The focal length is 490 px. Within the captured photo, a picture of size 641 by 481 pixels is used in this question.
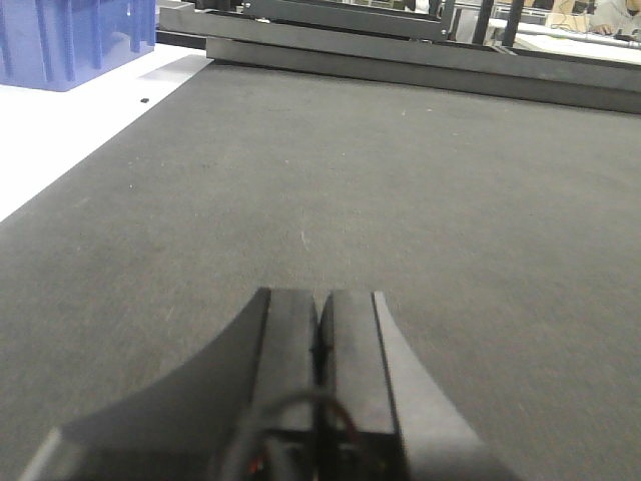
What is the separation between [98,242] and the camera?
383 millimetres

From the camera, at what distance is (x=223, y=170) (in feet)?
1.764

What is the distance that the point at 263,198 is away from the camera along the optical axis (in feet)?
1.582

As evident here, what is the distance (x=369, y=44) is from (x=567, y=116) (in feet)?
1.469

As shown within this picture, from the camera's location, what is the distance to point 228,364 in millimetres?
84

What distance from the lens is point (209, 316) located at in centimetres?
31.2

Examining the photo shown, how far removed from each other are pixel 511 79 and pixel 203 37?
2.392ft

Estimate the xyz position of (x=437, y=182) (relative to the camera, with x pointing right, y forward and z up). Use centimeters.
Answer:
(14.9, 57.2, 3.8)

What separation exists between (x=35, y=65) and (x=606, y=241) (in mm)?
797

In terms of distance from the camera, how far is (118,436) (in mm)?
62

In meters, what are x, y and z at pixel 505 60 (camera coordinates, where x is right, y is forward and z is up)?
(0.439, 1.111, 0.345)

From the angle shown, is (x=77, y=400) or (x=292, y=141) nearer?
(x=77, y=400)

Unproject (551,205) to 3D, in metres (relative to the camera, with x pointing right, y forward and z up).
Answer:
(0.266, 0.545, 0.011)

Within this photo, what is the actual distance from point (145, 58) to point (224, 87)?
32.2 cm

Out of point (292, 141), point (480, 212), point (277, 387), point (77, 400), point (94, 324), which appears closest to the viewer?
point (277, 387)

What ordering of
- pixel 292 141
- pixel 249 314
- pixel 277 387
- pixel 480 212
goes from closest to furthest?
1. pixel 277 387
2. pixel 249 314
3. pixel 480 212
4. pixel 292 141

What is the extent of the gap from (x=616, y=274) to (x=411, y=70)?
0.817 meters

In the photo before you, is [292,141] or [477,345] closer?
[477,345]

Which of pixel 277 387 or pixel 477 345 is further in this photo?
pixel 477 345

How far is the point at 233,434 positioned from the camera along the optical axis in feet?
0.215

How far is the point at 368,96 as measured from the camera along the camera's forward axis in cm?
95.1

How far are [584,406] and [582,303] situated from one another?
119 mm

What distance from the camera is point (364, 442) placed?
0.072 m
